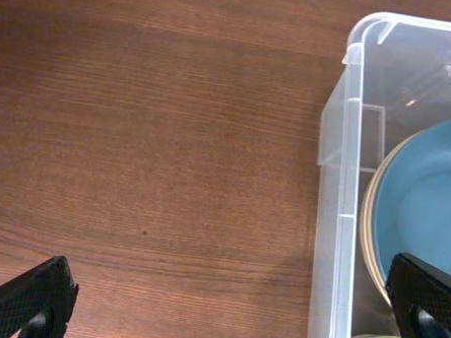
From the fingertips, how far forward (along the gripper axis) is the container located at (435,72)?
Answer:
22 centimeters
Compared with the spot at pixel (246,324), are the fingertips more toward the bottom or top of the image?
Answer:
top
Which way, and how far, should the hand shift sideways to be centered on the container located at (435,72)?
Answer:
18 centimeters to the right
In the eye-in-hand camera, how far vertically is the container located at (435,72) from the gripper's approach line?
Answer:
1 centimeter up
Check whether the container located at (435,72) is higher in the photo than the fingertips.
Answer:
yes
